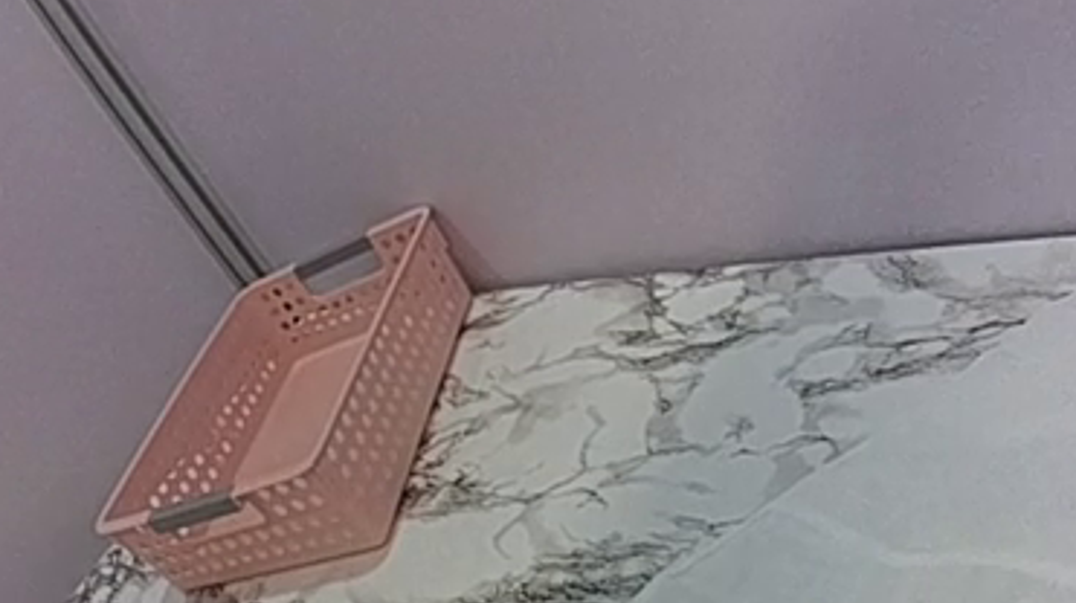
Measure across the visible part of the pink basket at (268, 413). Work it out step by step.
Actual size ≈ 31.6 cm
Edge pixels: (209, 583), (431, 216)
Apparent size = √((431 - 209)² + (583 - 216)²) = 429 px
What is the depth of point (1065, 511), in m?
0.363
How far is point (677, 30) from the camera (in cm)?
53.7
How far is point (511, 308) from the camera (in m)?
0.745
